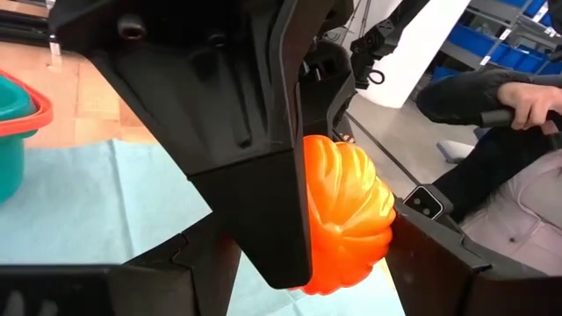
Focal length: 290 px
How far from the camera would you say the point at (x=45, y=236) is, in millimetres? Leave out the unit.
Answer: 218
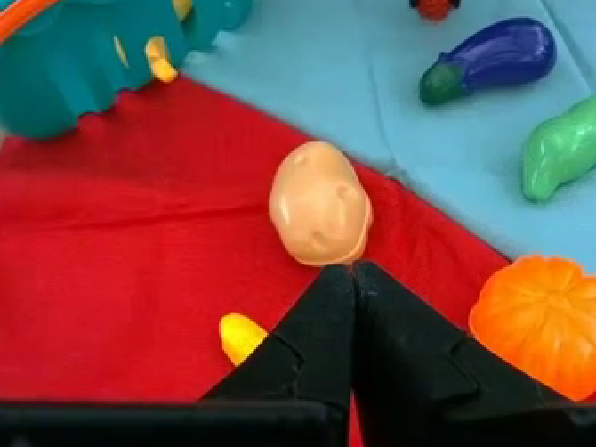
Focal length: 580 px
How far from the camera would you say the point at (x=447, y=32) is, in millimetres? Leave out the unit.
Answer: 344
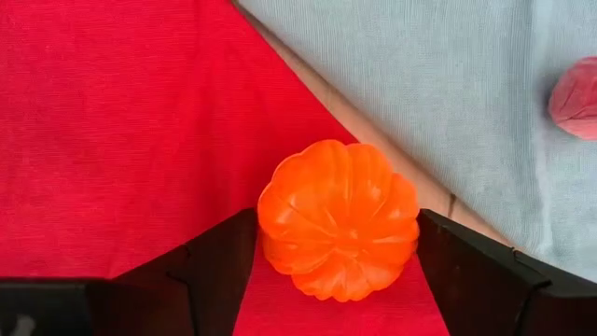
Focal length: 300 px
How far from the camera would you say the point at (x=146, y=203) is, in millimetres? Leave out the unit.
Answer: 107
